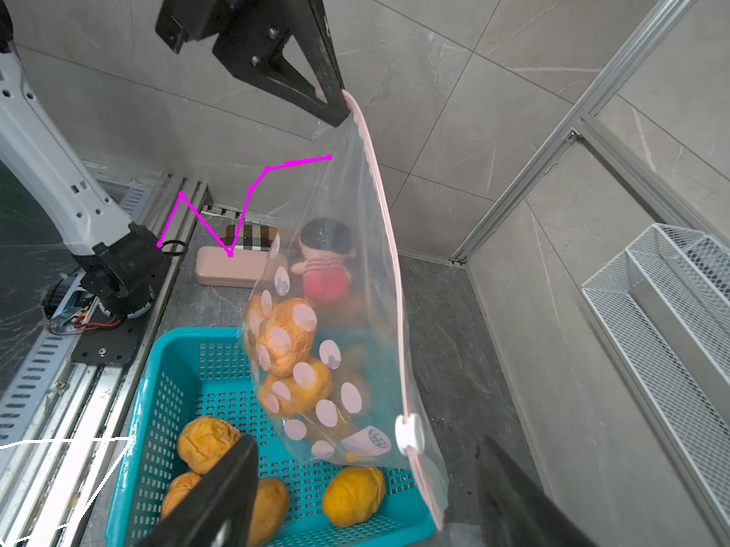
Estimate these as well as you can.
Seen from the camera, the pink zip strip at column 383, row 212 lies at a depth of 154 millimeters.
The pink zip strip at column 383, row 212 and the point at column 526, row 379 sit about 674 millimeters from each other.
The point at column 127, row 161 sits 667 millimeters from the camera.
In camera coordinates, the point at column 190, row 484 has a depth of 356 millimeters.
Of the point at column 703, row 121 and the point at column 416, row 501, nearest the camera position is the point at column 416, row 501.
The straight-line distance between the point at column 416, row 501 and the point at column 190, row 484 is 272 millimeters.
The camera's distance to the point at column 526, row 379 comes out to 673 millimeters.
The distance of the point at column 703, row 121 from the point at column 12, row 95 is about 867 millimeters.
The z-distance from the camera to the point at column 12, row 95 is 294 millimeters.
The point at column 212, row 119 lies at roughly 620 millimeters from the camera.
